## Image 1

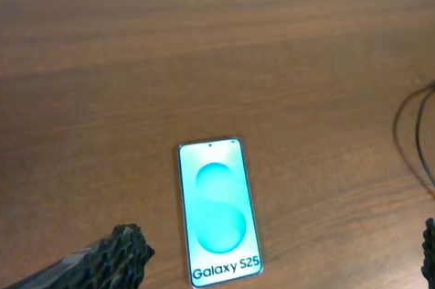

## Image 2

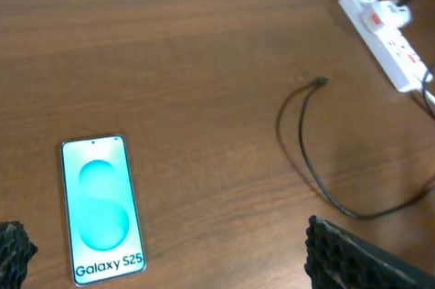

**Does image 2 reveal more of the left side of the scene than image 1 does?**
No.

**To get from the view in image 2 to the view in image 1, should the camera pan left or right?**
Left.

